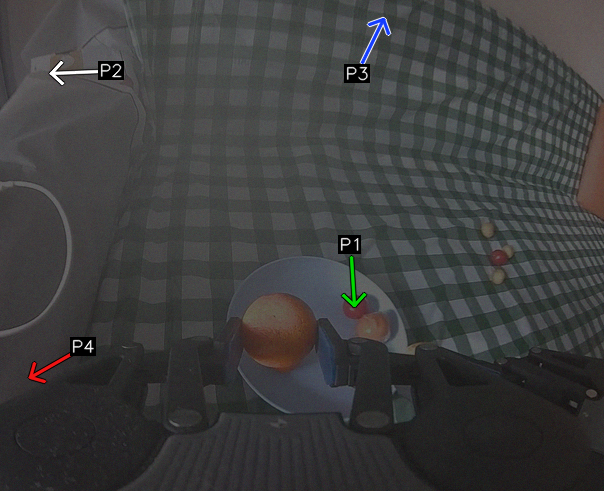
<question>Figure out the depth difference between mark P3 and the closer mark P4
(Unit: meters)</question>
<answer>0.345 m.</answer>
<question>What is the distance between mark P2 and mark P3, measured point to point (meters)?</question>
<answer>0.566 m.</answer>
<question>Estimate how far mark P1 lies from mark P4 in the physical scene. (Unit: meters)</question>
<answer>0.310 m.</answer>
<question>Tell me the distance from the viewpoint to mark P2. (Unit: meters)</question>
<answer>0.277 m.</answer>
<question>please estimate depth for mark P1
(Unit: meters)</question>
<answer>0.341 m.</answer>
